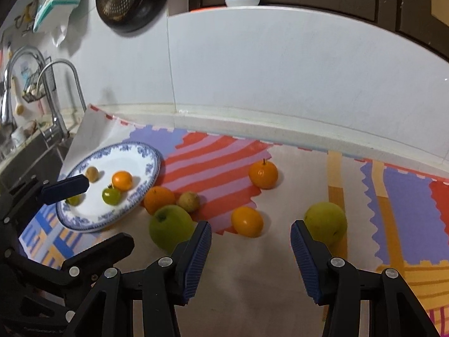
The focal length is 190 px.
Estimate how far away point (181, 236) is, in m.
0.173
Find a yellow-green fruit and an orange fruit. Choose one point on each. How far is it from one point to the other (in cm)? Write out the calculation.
Yellow-green fruit: pixel (326, 222), depth: about 18.3 cm
Orange fruit: pixel (247, 220), depth: about 20.2 cm
Gap across the image: about 8.0 cm
Depth gap = 20.2 - 18.3 = 1.9 cm
Straight-line distance = sqrt(gap across the image^2 + depth gap^2) = sqrt(8.0^2 + 1.9^2) = 8.2 cm
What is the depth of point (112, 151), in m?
0.324
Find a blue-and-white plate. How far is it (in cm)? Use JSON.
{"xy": [137, 158], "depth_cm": 31.2}
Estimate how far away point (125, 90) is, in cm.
37.0
